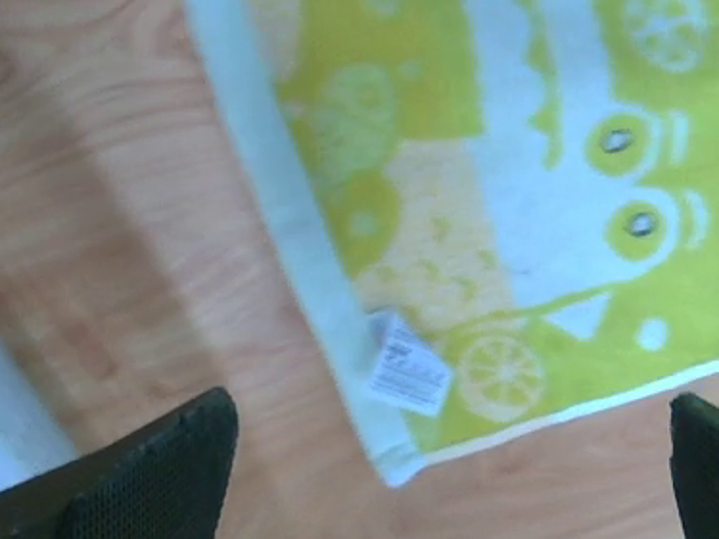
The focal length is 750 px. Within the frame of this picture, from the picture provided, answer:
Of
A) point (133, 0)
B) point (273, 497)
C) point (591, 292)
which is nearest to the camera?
point (133, 0)

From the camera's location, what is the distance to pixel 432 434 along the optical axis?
0.31 meters

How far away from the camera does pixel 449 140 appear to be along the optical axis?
10.70 inches

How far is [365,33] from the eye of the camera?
0.860 ft

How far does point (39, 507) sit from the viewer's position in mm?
93

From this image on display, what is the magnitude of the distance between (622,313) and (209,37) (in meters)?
0.18

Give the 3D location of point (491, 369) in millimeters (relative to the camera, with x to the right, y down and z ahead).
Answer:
(54, 41, 299)

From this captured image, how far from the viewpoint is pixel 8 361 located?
286 mm

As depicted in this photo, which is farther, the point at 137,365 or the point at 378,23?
the point at 137,365

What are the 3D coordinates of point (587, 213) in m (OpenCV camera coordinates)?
(0.087, -0.021, 0.279)

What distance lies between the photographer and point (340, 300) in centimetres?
28.9

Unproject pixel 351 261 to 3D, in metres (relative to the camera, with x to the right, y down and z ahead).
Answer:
(-0.002, -0.003, 0.285)

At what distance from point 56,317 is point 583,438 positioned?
0.703ft

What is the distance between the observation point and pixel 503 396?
0.30 metres

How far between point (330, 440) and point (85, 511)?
217mm

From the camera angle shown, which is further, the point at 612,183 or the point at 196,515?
the point at 612,183

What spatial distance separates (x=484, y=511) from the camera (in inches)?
12.47

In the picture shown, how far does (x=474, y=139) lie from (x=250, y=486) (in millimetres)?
166

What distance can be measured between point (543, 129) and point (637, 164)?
1.54 inches

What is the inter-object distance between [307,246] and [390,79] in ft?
0.22

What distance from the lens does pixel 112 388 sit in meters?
0.30

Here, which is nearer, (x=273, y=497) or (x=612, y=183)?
(x=612, y=183)

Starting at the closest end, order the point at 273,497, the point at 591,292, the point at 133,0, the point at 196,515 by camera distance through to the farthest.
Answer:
the point at 196,515, the point at 133,0, the point at 591,292, the point at 273,497
